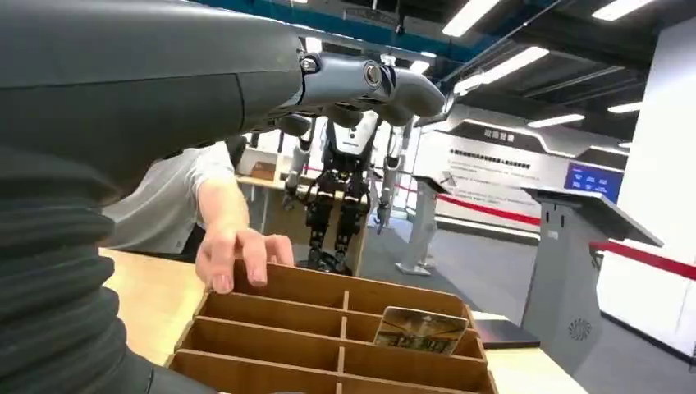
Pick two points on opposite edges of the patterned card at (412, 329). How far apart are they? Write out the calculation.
Real size ≈ 5.6 cm
Edge pixels: (379, 325), (462, 336)
Size in pixels = √((462 − 379)² + (336 − 325)²) = 84 px
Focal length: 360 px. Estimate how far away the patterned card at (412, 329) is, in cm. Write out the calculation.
Depth = focal length × real size ÷ size in pixels = 360 × 5.6 ÷ 84 = 24.0 cm
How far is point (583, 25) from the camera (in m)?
3.20
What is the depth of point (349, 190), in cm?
215.9
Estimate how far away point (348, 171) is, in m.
2.17
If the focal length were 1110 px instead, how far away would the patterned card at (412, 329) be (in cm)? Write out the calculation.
Depth = focal length × real size ÷ size in pixels = 1110 × 5.6 ÷ 84 = 74.0 cm
